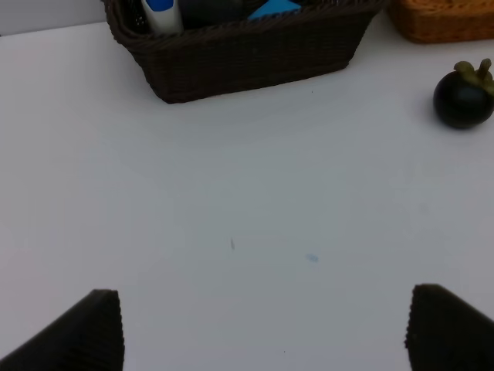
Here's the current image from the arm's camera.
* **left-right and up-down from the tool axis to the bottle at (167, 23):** left by 9 centimetres / up by 4 centimetres
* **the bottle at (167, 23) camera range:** 49 centimetres
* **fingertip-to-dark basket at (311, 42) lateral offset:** right by 6 centimetres
